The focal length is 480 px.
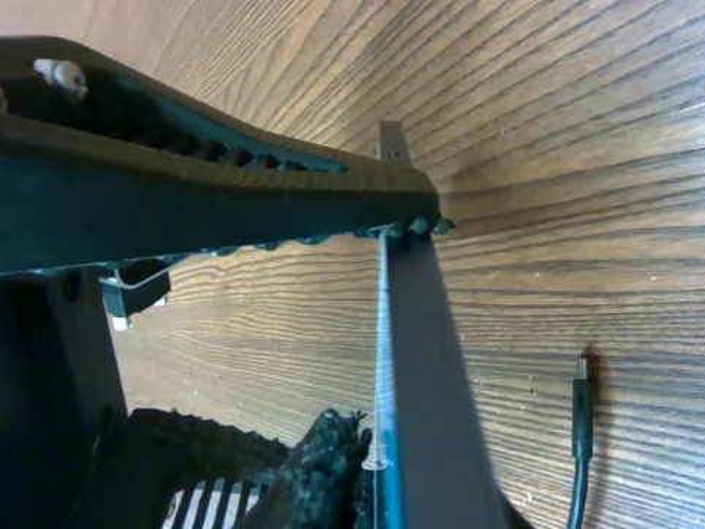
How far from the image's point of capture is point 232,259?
394 millimetres

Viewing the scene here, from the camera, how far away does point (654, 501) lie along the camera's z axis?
0.151 metres

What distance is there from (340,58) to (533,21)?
11.6 centimetres

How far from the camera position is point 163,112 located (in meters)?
0.090

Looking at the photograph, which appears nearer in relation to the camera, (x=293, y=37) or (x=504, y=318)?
(x=504, y=318)

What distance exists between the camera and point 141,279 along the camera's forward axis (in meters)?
0.156

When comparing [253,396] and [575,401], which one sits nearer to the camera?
[575,401]

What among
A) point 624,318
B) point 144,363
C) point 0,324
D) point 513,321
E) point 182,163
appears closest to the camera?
point 182,163

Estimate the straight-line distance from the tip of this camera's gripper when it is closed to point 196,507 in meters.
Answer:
0.059

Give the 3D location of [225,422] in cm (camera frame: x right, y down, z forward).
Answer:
(-11.7, 14.7, 45.4)

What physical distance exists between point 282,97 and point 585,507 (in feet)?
0.889

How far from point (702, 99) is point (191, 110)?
0.449 feet

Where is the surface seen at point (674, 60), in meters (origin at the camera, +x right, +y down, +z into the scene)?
(0.095, -0.060, 0.132)

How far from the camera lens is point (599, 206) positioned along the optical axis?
155 millimetres

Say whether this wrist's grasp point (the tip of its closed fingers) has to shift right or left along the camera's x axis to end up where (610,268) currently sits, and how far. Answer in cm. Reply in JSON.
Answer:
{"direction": "right", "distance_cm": 7.9}

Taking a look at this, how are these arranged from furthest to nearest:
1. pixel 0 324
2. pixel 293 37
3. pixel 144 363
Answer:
pixel 144 363 > pixel 293 37 > pixel 0 324

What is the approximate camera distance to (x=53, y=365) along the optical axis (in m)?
0.110

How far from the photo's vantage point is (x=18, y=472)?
100mm

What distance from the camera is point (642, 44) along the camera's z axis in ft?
0.454

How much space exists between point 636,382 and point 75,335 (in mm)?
164

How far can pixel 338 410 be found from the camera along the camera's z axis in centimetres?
29.7

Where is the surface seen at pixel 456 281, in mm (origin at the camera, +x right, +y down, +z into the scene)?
(46, 8, 209)

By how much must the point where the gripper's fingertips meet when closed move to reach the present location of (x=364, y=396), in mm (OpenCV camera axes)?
(0, 41, 179)

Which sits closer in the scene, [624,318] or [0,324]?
[0,324]

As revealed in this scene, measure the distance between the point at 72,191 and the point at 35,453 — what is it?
3.06 inches

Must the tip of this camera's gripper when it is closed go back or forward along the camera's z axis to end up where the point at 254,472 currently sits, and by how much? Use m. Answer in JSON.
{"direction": "forward", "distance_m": 0.031}

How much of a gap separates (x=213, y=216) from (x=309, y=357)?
0.859 ft
